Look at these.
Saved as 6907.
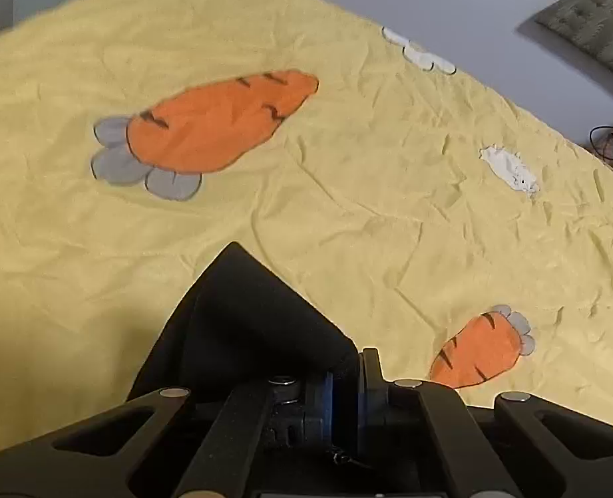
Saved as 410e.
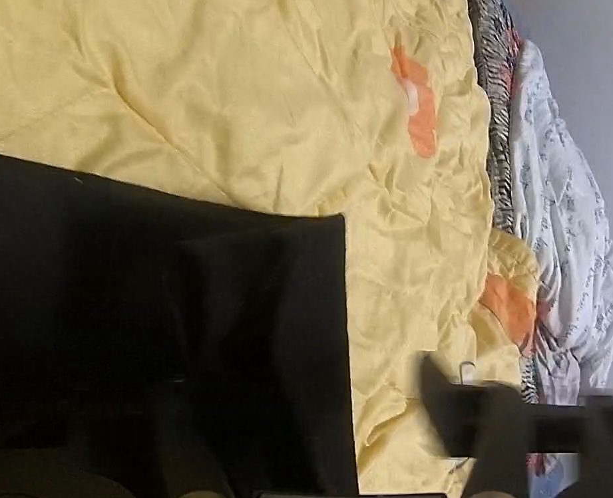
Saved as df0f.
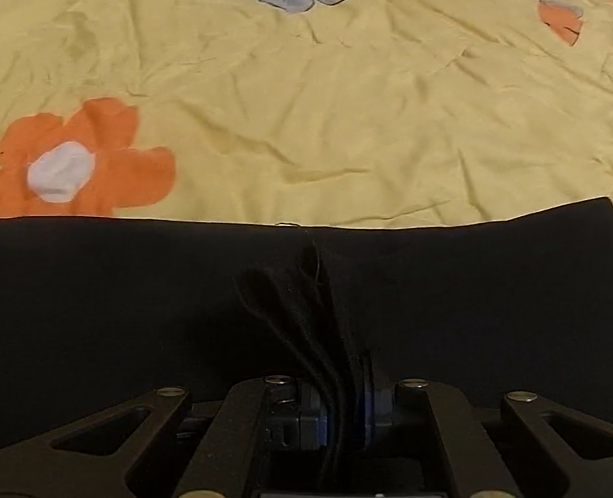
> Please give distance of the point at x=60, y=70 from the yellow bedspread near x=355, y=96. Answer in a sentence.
It's about 16.3 cm.
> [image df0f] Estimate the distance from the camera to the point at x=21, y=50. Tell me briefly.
Looks like 24.0 cm.
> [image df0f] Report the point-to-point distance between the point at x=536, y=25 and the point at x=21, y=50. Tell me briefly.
Approximately 38.8 cm.
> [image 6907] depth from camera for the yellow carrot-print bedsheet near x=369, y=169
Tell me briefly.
Depth: 39.5 cm.
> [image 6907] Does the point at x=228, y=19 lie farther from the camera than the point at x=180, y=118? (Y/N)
Y
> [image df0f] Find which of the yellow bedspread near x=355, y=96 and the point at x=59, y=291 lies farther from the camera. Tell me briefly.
The yellow bedspread near x=355, y=96, by depth.
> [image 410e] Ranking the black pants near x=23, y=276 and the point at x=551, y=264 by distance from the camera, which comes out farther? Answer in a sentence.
The point at x=551, y=264 is more distant.
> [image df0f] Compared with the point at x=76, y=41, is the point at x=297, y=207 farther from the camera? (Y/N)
N
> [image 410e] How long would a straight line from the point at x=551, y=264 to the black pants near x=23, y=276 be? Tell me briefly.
Roughly 78.1 cm in a straight line.
